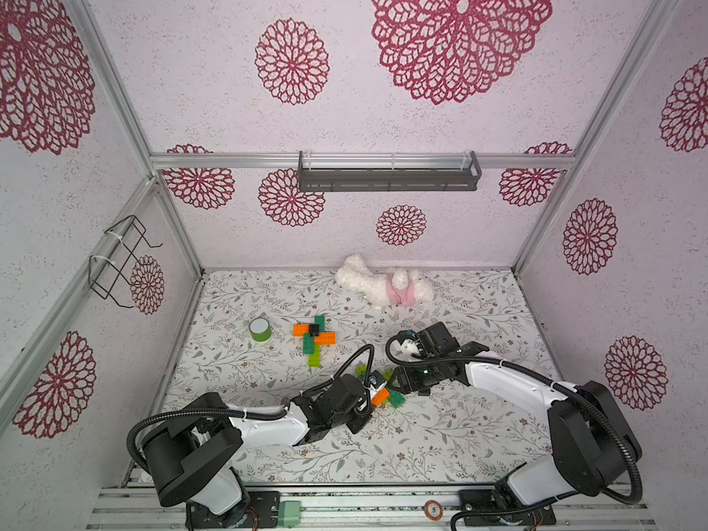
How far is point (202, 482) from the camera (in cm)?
45.9
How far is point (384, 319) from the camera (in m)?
1.10
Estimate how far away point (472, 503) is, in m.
0.76
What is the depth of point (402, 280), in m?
1.01
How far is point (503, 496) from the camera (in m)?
0.67
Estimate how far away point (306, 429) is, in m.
0.61
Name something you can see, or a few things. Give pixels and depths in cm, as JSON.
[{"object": "dark green lego brick", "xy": [308, 339], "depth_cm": 100.9}, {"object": "white pink plush toy", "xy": [399, 286], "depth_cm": 101.7}, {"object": "green tape roll", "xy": [260, 330], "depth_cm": 100.4}, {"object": "green connector block", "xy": [289, 510], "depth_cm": 73.7}]
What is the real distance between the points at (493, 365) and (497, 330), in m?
0.53
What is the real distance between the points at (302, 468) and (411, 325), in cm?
52.9
